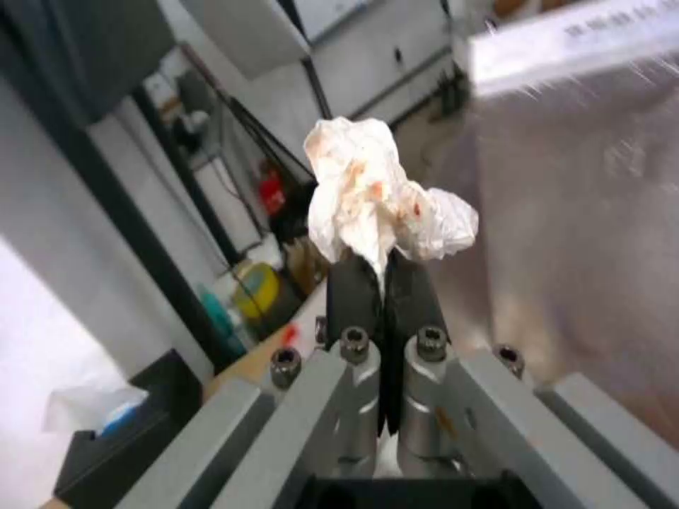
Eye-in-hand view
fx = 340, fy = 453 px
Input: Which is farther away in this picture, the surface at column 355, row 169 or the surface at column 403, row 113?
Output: surface at column 403, row 113
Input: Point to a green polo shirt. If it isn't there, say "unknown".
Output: unknown
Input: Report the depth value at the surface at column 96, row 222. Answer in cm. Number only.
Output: 72.0
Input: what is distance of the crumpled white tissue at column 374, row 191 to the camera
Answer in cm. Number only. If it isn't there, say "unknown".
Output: 12.5
